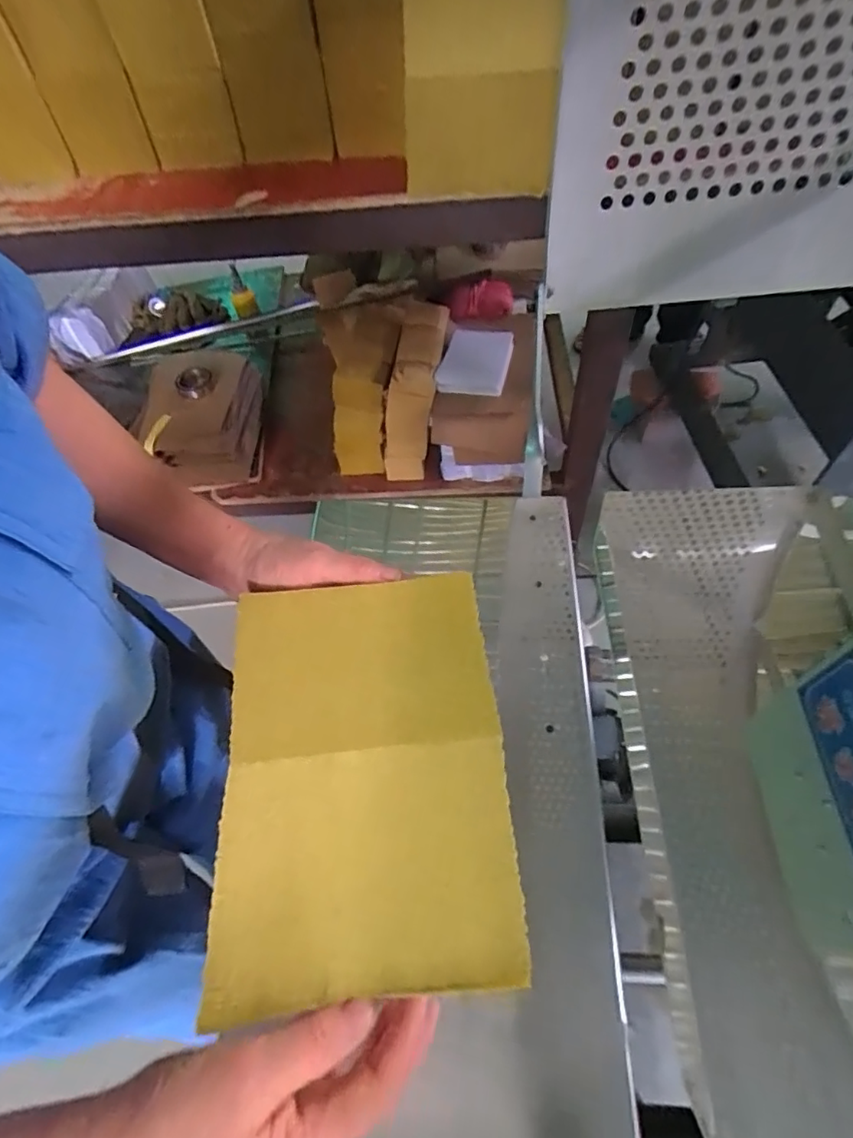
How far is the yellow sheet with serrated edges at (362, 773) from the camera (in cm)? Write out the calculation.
Edge pixels: (362, 586), (362, 1000)
Real span: about 24.2 cm
Span in the image = 1000 - 586 = 414 px
Focal length: about 560 px
Depth = focal length * real span / span in the image = 560 * 24.2 / 414 = 32.7 cm
